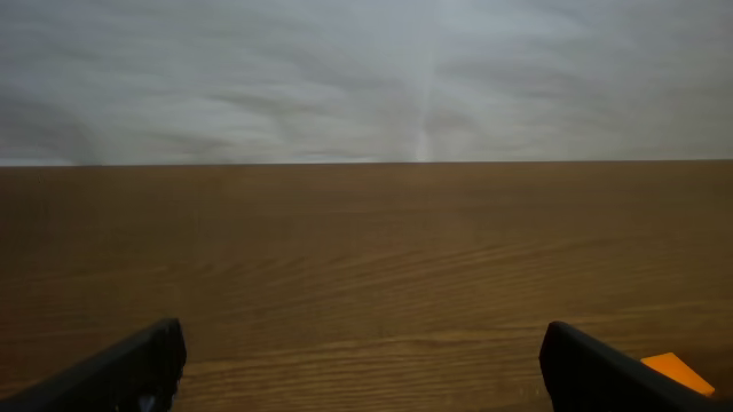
Question: Where in the image do you see the orange cube, and how far from the camera (in cm)?
Answer: <678, 370>, 30.8cm

